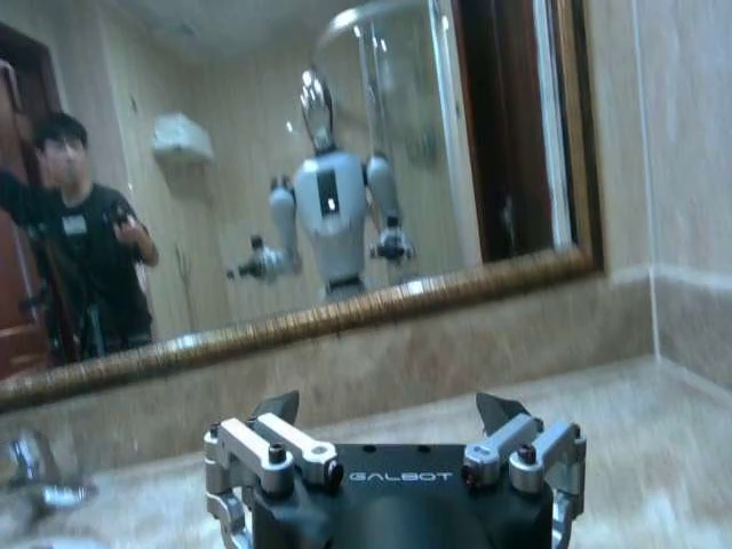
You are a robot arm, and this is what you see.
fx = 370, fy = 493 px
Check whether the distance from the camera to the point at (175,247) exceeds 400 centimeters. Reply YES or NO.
NO.
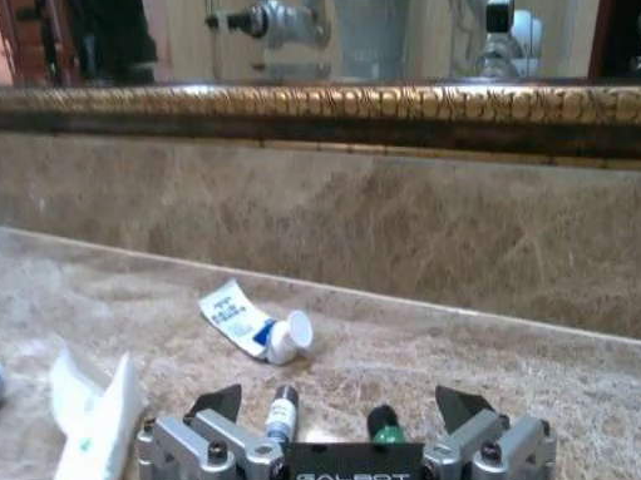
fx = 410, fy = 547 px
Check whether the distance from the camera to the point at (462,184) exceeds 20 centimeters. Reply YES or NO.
YES.
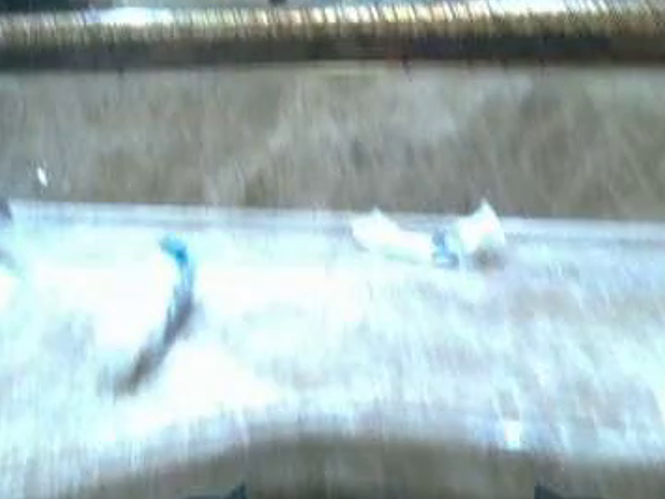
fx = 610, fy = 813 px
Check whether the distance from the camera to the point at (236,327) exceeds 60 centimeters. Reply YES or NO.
NO.
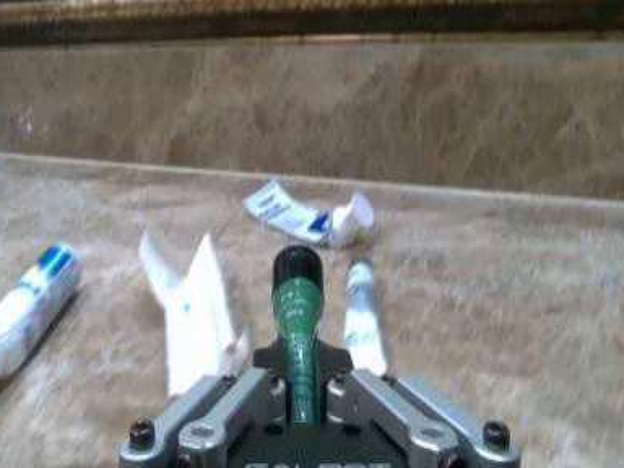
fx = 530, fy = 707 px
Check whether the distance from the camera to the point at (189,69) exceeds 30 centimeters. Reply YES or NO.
YES.
